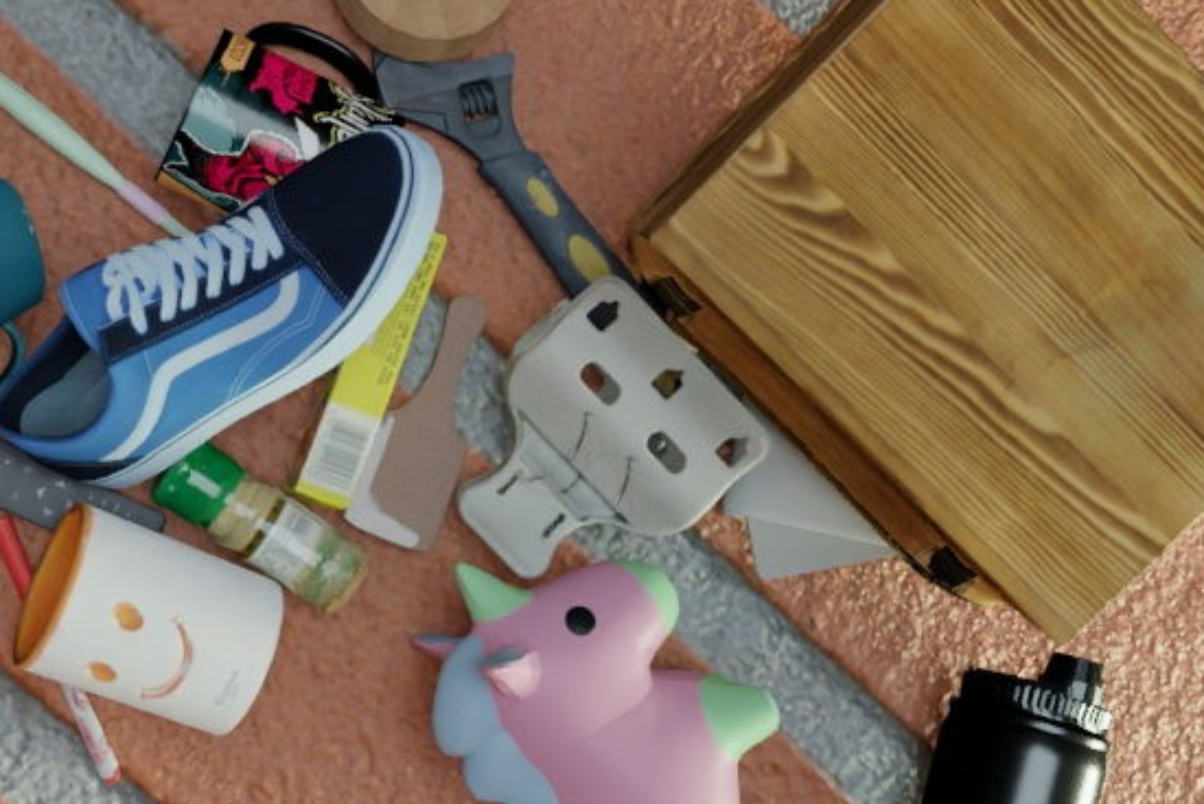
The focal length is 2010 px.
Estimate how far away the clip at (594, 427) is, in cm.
103.1
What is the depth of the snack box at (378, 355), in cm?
101.0
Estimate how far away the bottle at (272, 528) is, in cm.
99.5
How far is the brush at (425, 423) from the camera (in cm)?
103.1
